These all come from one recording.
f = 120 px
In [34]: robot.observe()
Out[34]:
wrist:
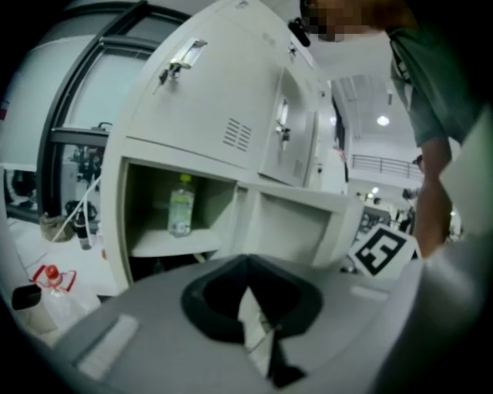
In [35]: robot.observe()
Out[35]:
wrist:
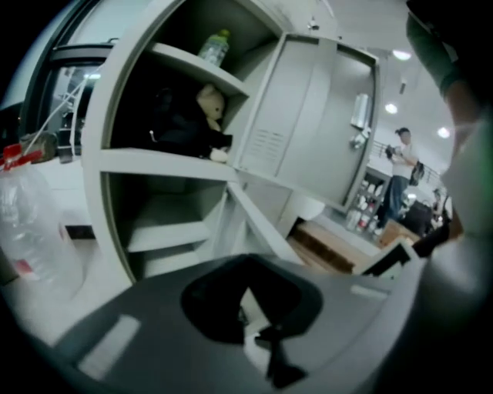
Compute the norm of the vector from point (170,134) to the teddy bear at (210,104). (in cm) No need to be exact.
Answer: 15
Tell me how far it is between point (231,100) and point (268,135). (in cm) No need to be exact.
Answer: 21
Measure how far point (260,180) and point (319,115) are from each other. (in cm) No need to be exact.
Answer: 21
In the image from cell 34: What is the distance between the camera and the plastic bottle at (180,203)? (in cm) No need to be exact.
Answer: 30
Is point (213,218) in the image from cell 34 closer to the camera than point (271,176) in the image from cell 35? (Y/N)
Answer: N
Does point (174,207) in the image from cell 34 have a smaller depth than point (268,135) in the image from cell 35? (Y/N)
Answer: N
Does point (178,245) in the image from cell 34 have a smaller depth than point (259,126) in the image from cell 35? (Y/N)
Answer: N
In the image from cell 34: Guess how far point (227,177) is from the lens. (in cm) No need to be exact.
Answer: 25
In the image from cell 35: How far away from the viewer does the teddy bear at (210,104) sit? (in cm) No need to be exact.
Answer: 26
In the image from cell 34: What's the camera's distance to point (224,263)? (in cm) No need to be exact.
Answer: 9
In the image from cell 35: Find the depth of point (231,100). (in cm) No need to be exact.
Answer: 29
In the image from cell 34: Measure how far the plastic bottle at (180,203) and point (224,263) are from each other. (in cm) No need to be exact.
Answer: 27
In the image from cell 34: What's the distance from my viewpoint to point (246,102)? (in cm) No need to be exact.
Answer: 24
